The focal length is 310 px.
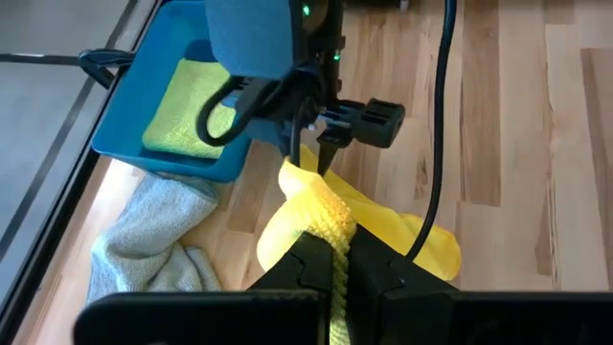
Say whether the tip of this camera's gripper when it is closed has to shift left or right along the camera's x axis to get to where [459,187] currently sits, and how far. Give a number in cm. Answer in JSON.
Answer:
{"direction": "right", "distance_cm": 15.5}

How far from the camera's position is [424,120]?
1.236 feet

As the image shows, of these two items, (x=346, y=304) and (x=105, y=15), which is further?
(x=105, y=15)

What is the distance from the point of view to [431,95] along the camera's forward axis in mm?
388

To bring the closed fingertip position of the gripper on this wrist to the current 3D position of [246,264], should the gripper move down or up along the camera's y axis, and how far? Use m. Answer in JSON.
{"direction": "down", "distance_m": 0.083}

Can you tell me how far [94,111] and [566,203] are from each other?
2.16 m

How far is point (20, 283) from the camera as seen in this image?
39.2cm

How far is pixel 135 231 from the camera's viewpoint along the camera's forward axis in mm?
341

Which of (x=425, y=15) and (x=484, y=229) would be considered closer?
(x=484, y=229)

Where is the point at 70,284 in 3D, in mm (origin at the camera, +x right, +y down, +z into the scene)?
(-304, 139, 392)

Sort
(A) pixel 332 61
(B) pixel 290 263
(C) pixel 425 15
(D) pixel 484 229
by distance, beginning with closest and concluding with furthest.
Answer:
(B) pixel 290 263, (A) pixel 332 61, (D) pixel 484 229, (C) pixel 425 15

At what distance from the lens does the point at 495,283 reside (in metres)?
0.30

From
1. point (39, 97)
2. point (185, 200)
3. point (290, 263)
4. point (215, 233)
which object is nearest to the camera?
point (290, 263)

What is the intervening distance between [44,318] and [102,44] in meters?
2.17

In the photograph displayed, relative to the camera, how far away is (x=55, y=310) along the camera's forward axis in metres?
0.38

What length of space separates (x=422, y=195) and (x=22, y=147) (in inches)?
91.54

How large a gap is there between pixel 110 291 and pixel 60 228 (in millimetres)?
130

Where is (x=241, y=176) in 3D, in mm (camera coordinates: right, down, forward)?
(-86, 2, 400)

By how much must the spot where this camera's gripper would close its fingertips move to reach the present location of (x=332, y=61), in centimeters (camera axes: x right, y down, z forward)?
(0.5, -9.0, 8.5)

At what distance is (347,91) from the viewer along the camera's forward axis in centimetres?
41.5

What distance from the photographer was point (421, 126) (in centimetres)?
37.4

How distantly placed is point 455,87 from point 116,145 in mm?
441

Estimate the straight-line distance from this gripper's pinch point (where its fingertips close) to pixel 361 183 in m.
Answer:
0.26

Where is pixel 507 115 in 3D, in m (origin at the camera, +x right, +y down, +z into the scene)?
(0.231, -0.070, 0.358)

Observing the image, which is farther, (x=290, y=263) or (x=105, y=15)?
(x=105, y=15)

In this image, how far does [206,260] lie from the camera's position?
0.36 m

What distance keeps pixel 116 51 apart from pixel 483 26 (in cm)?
55.1
